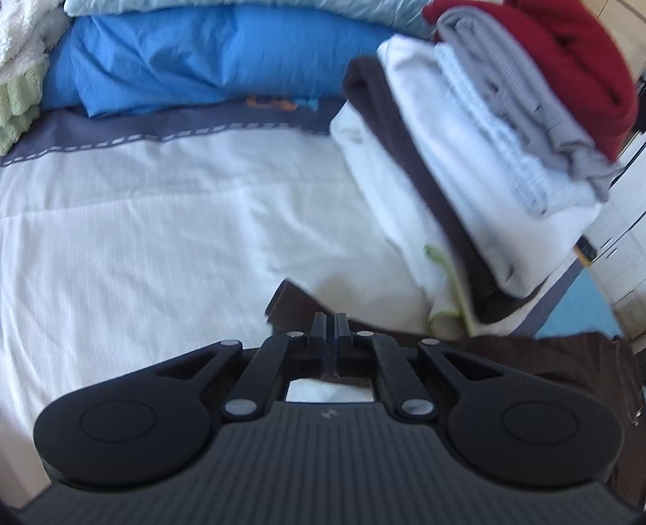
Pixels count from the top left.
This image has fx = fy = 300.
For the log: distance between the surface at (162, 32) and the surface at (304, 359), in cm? 32.2 centimeters
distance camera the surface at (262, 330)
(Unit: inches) 7.4 inches
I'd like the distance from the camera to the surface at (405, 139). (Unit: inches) 8.7 inches
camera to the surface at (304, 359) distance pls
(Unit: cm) 9.7 centimeters
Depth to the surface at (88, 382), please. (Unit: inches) 4.8 inches
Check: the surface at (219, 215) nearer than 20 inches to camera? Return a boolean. True
